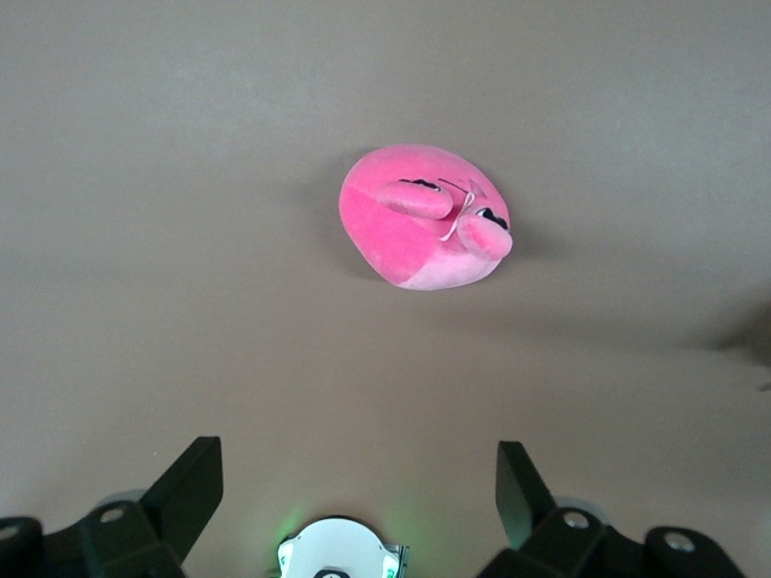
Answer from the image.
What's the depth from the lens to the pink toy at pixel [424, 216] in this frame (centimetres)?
38.4 centimetres from the camera.
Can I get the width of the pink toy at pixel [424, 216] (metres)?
Just about 0.176 metres.
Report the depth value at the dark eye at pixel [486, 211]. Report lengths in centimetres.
The camera is 40.8 centimetres from the dark eye at pixel [486, 211].
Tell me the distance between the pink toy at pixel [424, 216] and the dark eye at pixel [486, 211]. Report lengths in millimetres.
~61 millimetres
